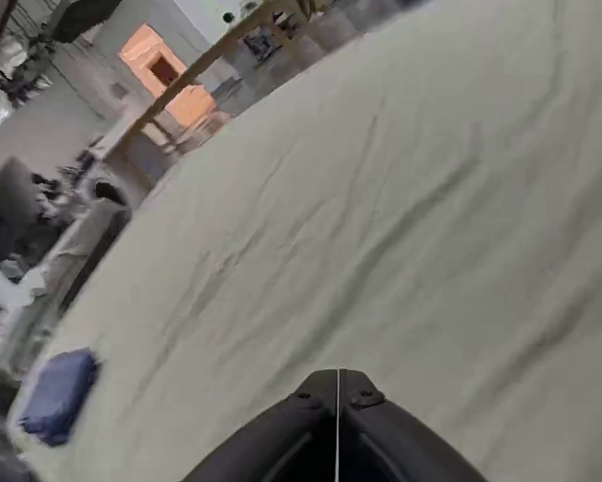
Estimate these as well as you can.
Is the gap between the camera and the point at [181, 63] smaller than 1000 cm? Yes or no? yes
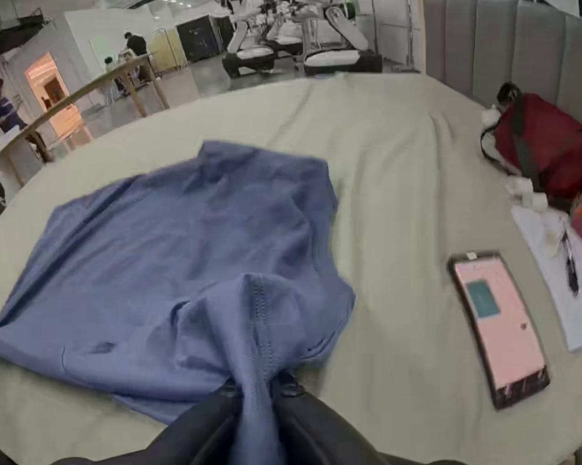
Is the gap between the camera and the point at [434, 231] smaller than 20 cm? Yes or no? no
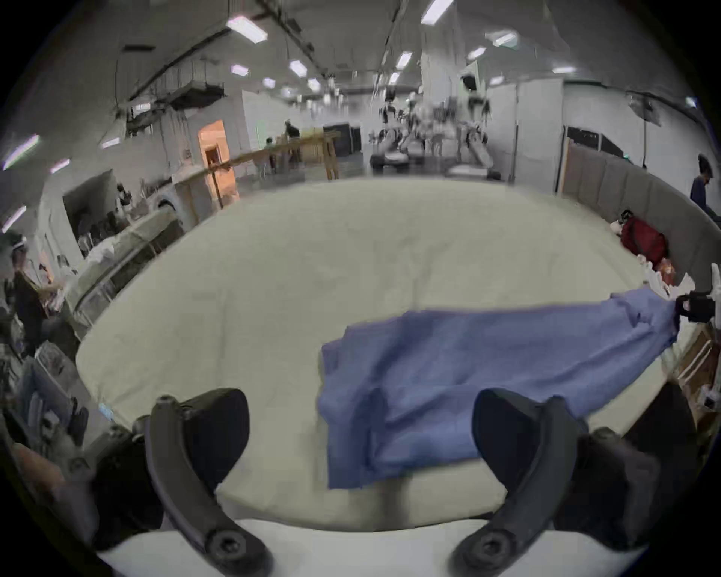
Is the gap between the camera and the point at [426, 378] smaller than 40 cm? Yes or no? yes
